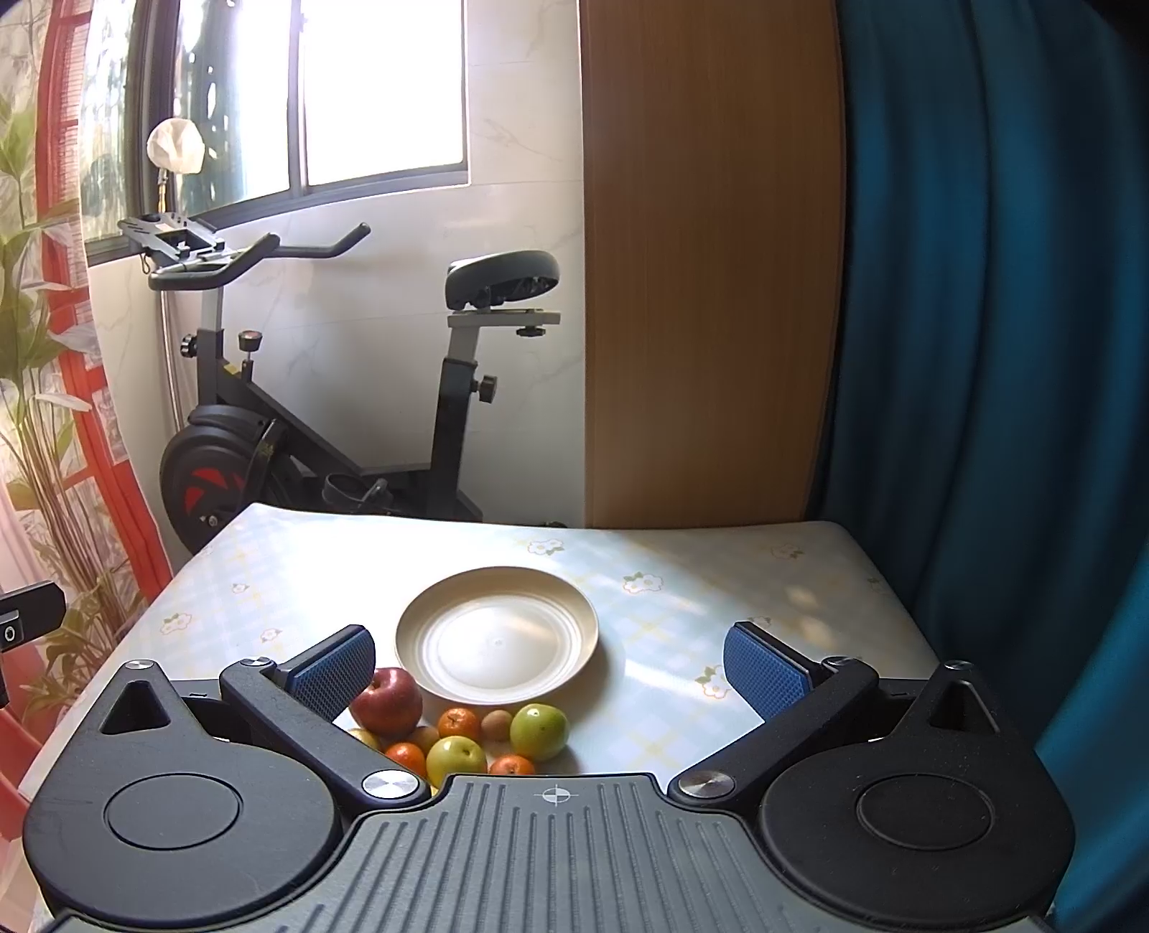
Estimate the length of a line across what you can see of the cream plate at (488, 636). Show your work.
True size ≈ 19.3 cm
Edges: (396, 636), (597, 636)
Apparent size = 597 - 396 = 201 px
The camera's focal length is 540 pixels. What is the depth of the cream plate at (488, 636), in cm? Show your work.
Distance from the camera = focal length * true size / apparent size = 540 * 19.3 / 201 = 51.9 cm
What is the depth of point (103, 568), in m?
0.73
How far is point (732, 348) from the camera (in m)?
0.60
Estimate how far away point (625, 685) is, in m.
0.46
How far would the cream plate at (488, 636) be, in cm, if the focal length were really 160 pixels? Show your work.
Distance from the camera = focal length * true size / apparent size = 160 * 19.3 / 201 = 15.4 cm
